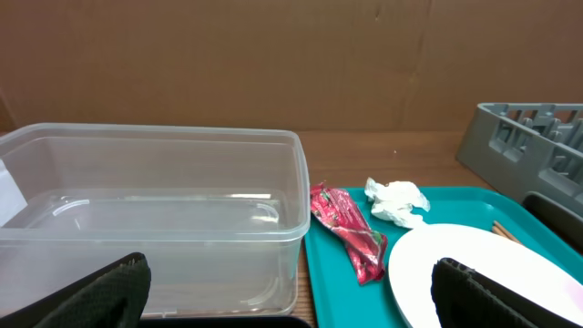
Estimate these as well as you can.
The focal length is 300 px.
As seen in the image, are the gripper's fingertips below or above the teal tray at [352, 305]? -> above
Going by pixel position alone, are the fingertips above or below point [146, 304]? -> above
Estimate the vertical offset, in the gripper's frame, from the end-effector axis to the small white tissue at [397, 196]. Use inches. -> down: 5.2
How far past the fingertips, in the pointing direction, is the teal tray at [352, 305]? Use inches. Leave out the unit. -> 4.7
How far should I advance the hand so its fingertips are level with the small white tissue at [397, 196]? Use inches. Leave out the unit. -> 10.0
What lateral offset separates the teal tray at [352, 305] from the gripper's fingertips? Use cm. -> right: 5.7
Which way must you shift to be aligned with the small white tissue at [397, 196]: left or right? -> right
